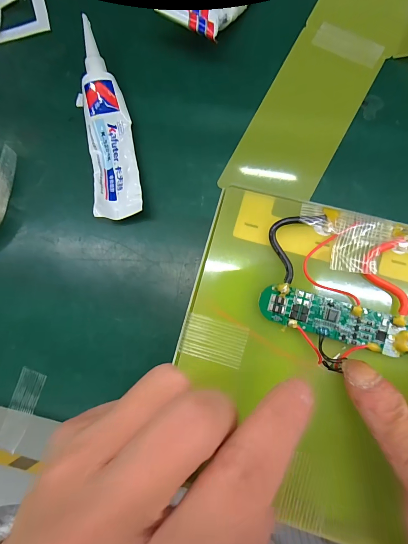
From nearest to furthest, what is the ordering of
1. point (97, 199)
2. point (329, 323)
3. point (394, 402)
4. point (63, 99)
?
1. point (394, 402)
2. point (329, 323)
3. point (97, 199)
4. point (63, 99)

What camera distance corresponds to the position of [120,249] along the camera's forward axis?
0.227 meters

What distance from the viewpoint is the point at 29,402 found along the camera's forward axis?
22.0cm

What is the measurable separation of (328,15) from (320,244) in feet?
0.679

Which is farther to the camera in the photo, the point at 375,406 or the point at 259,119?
the point at 259,119

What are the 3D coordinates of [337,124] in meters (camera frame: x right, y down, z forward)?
(0.099, -0.109, 0.219)

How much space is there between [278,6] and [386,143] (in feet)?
0.440

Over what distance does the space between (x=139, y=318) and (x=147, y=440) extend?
0.138 m

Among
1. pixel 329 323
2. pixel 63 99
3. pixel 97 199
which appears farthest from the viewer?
pixel 63 99

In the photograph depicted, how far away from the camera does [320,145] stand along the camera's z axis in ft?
0.721

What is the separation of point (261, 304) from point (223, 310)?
0.73 inches

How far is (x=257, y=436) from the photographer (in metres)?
0.093

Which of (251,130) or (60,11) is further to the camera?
(60,11)

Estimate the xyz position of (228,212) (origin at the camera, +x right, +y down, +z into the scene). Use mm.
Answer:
(12, -29, 146)

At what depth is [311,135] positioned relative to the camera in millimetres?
221

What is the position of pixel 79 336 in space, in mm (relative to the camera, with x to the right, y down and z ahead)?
(-95, 49, 225)

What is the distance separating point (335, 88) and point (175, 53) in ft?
0.429

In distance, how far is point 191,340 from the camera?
0.143m

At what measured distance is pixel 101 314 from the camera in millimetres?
225

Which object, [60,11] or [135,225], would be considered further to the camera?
[60,11]

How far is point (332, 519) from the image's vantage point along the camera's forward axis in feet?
0.422

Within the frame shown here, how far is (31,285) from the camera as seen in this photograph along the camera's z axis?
0.233m
